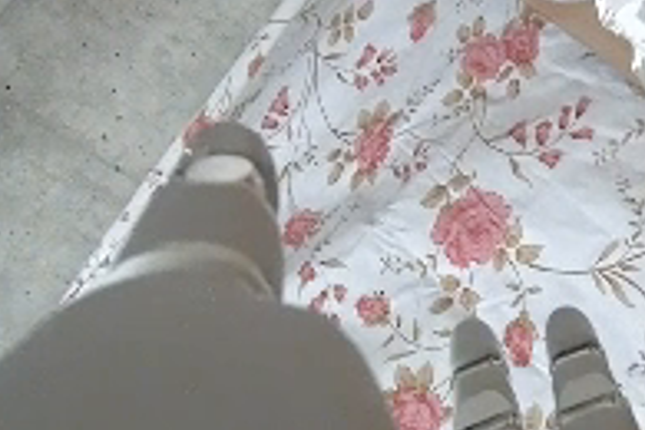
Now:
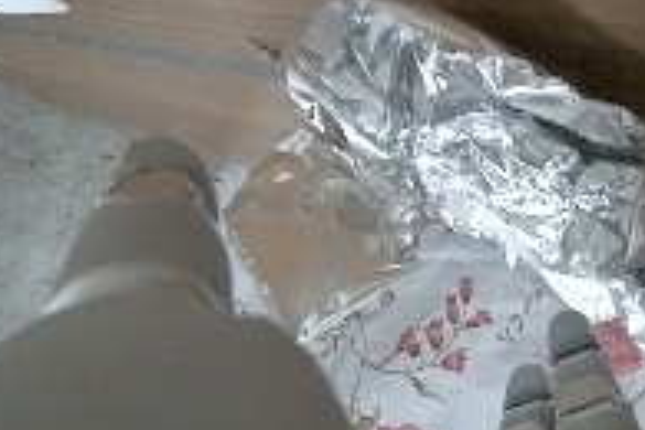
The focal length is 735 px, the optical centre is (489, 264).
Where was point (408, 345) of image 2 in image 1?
[517, 133]
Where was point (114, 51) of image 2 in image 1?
out of view
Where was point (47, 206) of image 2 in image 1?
out of view
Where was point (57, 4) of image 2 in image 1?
out of view
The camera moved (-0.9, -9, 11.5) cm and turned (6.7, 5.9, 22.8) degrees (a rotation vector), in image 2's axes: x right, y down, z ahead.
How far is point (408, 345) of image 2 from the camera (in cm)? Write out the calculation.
Match in image 1: (517, 133)
Lens distortion: small, but non-square pixels can throw off triangulation
Depth by eye ≈ 64.4 cm
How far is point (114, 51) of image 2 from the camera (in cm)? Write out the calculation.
Match in image 1: out of view, so can't triangulate
Depth by eye ≈ 47.9 cm
